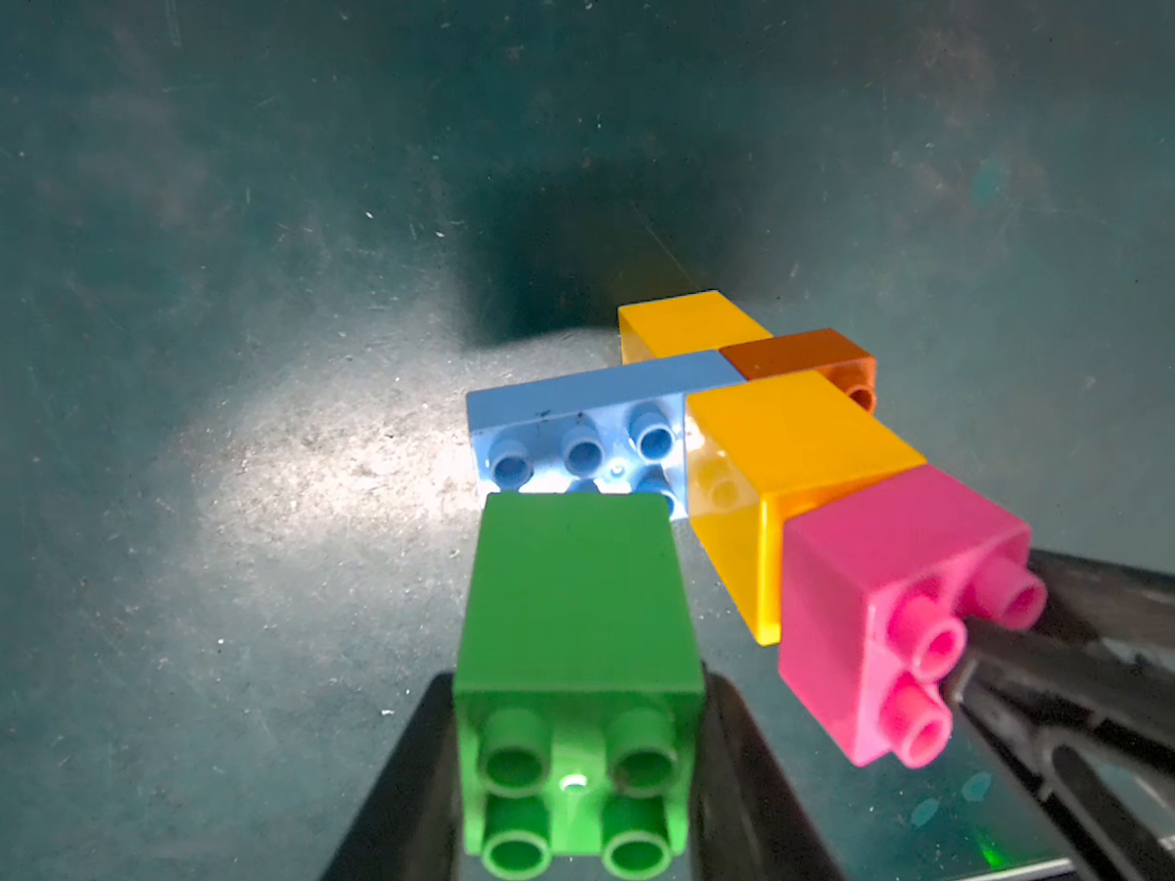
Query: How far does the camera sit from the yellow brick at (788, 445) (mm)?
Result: 122 mm
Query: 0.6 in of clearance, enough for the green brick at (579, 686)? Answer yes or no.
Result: no
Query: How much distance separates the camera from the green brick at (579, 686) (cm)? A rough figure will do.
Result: 8 cm
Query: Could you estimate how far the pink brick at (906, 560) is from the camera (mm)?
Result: 98 mm
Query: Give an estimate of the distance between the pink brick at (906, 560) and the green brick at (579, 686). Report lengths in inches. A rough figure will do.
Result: 2 in
